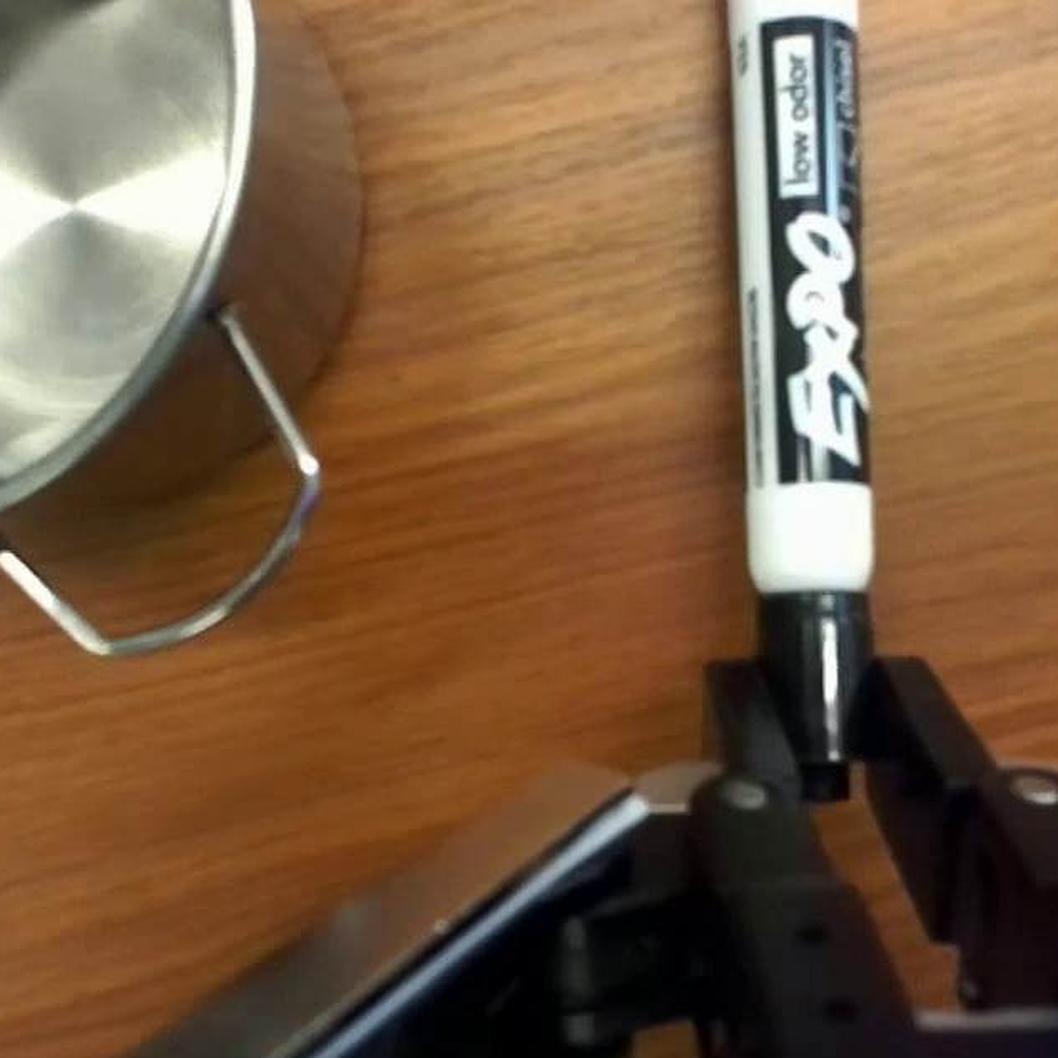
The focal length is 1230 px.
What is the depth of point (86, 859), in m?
0.205
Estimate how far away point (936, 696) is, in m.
0.156
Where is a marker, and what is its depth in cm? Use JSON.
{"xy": [826, 632], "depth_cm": 16.7}
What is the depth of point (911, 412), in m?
0.197
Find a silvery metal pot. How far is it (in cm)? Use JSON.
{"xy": [61, 136], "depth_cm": 18.6}
